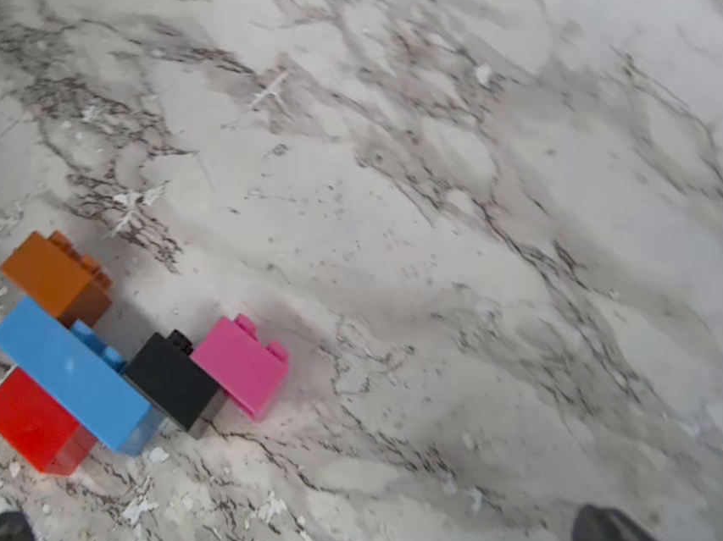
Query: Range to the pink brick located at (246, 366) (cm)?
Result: Looks like 20.8 centimetres.
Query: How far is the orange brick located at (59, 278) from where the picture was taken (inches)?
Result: Somewhere near 8.6 inches.
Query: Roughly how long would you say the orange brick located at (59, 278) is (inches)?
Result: Looks like 1.6 inches.
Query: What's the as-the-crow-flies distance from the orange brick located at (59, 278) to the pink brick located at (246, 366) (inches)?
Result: Just about 3.1 inches.
